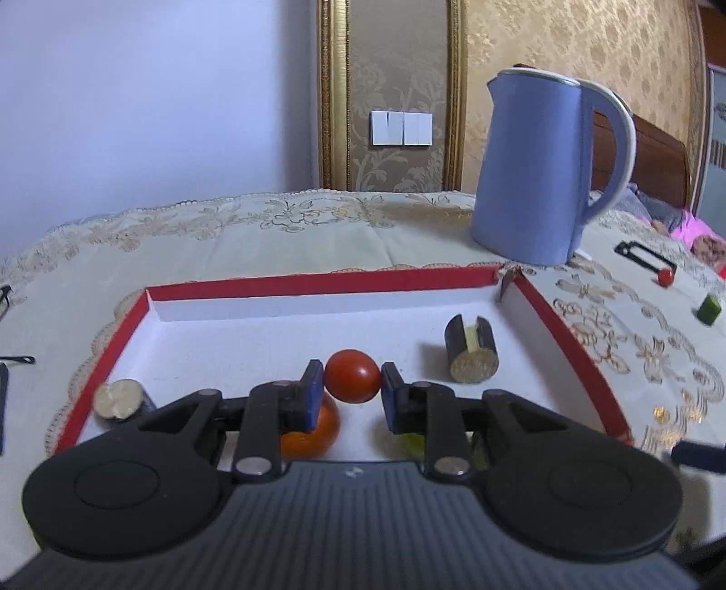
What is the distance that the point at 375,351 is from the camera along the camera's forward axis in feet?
0.770

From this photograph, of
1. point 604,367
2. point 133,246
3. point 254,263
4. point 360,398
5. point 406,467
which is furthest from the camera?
point 133,246

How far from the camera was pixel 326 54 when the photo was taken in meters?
0.638

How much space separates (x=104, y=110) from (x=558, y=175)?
3.181 feet

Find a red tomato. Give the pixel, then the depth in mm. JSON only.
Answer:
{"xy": [353, 376], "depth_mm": 138}

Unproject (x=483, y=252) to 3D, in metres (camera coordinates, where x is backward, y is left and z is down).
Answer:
(-0.383, -0.155, -0.042)

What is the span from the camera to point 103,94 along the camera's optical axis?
1.893 feet

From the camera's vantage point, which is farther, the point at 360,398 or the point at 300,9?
the point at 300,9

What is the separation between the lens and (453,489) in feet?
0.173

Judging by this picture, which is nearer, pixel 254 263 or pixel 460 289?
pixel 460 289

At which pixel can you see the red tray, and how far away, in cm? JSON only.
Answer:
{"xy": [318, 284], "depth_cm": 26.0}

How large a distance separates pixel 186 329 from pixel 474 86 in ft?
3.220

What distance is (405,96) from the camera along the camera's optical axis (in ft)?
2.468

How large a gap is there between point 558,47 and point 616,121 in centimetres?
100.6

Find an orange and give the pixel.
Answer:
[321, 438]

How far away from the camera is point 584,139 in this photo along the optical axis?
11.36 inches

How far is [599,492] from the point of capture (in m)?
0.042

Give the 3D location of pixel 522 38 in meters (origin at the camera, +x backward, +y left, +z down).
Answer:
(-0.780, -0.551, -0.816)

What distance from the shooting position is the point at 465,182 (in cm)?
95.6

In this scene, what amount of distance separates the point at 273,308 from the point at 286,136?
683 mm
